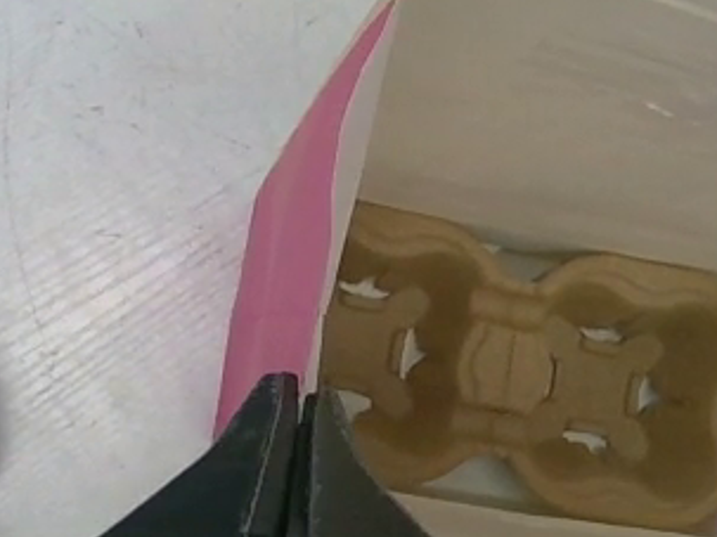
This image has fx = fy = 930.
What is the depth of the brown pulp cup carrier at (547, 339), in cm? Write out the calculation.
Actual size ≈ 8.3 cm
Edge pixels: (519, 477), (563, 264)
Size in pixels = √((563 − 519)² + (477 − 264)²) = 217 px
Depth = focal length × actual size ÷ size in pixels = 930 × 8.3 ÷ 217 = 35.6 cm
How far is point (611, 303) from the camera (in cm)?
35.7
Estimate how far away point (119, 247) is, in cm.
38.8
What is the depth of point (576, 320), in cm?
36.4
